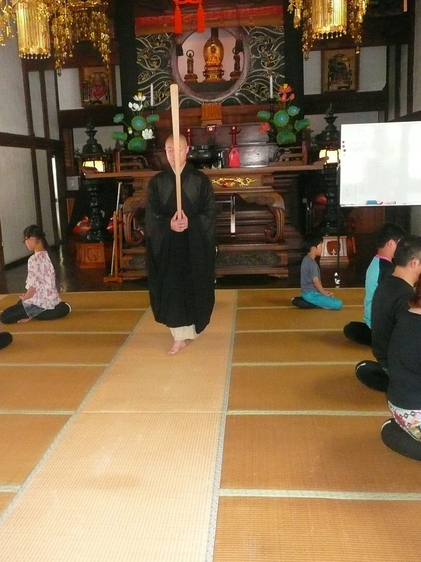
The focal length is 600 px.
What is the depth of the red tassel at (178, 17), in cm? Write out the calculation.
Edge pixels: (176, 0), (177, 34)
Physical size ≈ 29.1 cm
Apparent size = √((177 − 176)² + (34 − 0)²) = 34 px
Distance = focal length × physical size ÷ apparent size = 600 × 29.1 ÷ 34 = 513.5 cm
